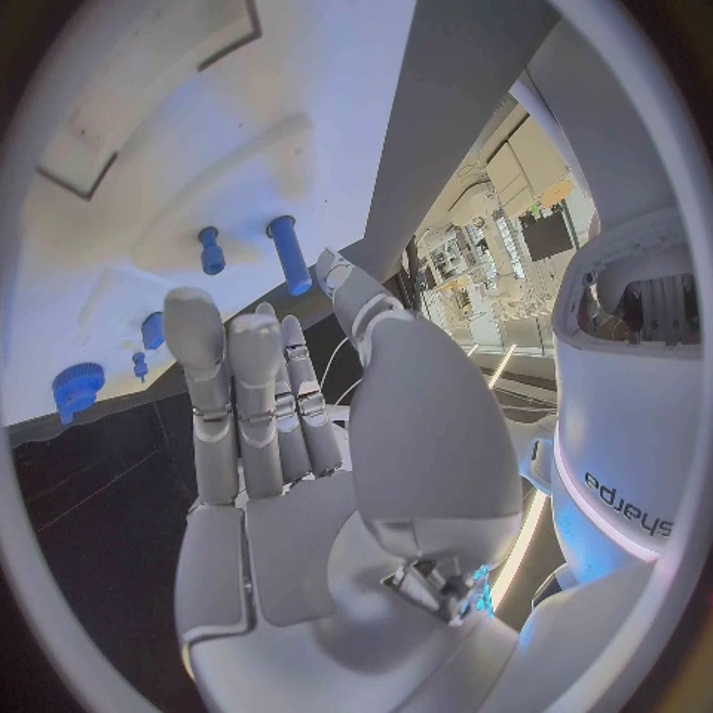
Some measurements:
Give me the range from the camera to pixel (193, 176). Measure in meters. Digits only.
0.059
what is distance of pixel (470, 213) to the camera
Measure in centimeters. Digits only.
214.2
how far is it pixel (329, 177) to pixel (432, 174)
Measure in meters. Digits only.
0.129
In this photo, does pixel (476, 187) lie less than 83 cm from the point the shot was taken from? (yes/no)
no
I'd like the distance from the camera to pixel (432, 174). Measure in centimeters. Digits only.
16.9
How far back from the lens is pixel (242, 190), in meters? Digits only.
0.084
